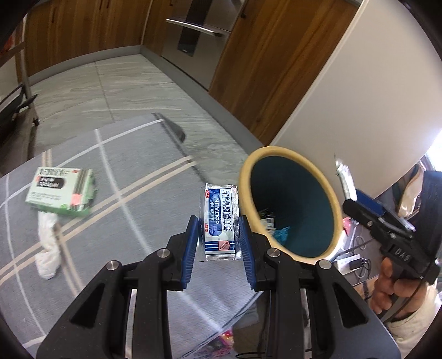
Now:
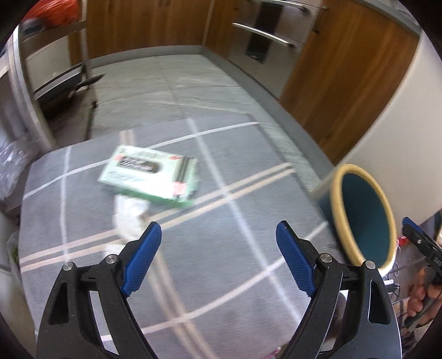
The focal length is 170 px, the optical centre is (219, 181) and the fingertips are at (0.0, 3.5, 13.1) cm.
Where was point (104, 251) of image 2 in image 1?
[35, 261]
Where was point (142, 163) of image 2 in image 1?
[53, 181]
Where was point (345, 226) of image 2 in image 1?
[254, 215]
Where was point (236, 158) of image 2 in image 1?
[133, 161]
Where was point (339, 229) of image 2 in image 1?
[248, 219]
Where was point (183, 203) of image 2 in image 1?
[82, 212]
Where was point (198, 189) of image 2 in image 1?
[94, 197]
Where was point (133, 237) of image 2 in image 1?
[50, 246]
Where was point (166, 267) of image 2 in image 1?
[75, 270]
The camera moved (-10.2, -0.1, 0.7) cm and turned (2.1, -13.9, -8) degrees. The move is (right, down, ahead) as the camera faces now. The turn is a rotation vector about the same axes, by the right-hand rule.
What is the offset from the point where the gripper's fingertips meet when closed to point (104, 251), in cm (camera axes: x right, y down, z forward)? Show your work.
Match in image 1: (35, 261)
Lens distortion: too large to triangulate
Depth ≈ 15.9 cm
Right of the camera ≈ -13.9 cm
Down from the camera ≈ 8.5 cm
Offset = (right, down, depth) - fingertips = (-13.9, 8.5, 15.9) - (0.0, 3.5, 13.1) = (-13.9, 5.0, 2.8) cm
Between the fingers? no
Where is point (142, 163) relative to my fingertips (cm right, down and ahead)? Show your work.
Match in image 1: (53, 181)
Lens distortion: too large to triangulate
Depth ≈ 21.7 cm
Right of the camera ≈ -10.6 cm
Down from the camera ≈ -2.4 cm
Offset = (right, down, depth) - fingertips = (-10.6, -2.4, 21.7) - (0.0, 3.5, 13.1) = (-10.6, -5.9, 8.6) cm
Between the fingers? no
